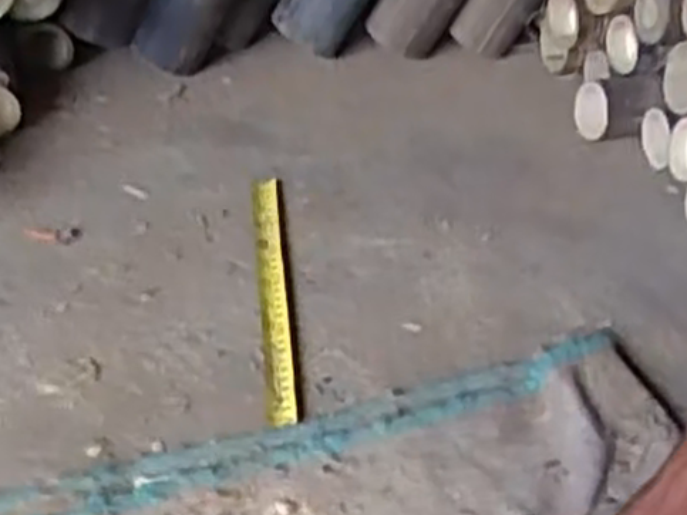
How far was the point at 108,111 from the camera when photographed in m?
1.04

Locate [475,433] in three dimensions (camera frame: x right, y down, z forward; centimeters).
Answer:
(8.9, 11.9, 75.4)

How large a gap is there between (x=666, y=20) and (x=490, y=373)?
41.0 cm

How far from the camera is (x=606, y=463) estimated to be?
732 millimetres

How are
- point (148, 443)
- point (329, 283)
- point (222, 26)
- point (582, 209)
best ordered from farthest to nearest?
1. point (222, 26)
2. point (582, 209)
3. point (329, 283)
4. point (148, 443)

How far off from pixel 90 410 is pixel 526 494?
0.29 m

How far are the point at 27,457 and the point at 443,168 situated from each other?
0.47m

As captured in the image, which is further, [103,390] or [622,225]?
[622,225]

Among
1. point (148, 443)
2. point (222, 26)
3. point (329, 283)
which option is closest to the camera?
point (148, 443)

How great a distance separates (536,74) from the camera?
1.16 metres

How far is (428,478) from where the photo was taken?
723mm

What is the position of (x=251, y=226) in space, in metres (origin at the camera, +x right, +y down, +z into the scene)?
(-0.077, -0.025, 0.935)

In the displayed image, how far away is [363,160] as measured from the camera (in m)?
1.01

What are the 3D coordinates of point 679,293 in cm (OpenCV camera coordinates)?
(27.1, 2.9, 90.9)

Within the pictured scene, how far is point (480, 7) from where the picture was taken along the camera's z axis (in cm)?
113.4

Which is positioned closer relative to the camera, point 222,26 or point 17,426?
point 17,426

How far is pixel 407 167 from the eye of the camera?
39.69 inches

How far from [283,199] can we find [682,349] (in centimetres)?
35.0

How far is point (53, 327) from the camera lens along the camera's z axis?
2.666 feet

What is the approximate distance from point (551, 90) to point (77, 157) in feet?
1.56

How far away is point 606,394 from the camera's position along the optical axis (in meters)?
0.78

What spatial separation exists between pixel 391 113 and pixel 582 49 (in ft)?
0.64

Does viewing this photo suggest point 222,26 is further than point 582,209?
Yes
